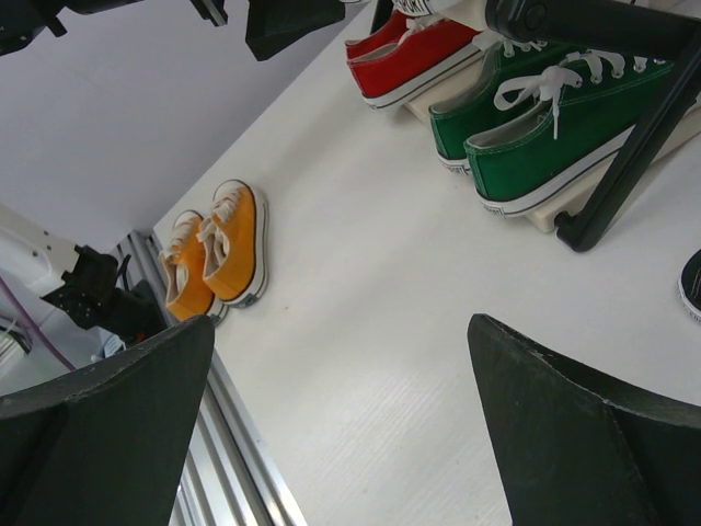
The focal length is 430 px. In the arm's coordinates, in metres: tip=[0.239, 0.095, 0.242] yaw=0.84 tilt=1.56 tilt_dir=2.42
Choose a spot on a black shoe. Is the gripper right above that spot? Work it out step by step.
Black shoe: pixel (690, 279)
Going straight down, the gripper lands at: (499, 472)
Error right in the image ~ 0.155 m
Error up in the image ~ 0.089 m
Image right, in the arm's axes = (cos(yaw), sin(yaw)) = (cos(0.84), sin(0.84)) = (0.667, 0.745)
Image up, in the arm's axes = (-sin(yaw), cos(yaw)) = (-0.745, 0.667)
Move = error right * image right + error up * image up = 0.155 * (0.667, 0.745) + 0.089 * (-0.745, 0.667) = (0.037, 0.175) m
Target = tip + move = (0.239, 0.095) + (0.037, 0.175) = (0.276, 0.270) m
Length of the move = sqrt(0.037**2 + 0.175**2) = 0.179 m
Lined up (within 0.02 m)? 0.179 >= 0.02, so no
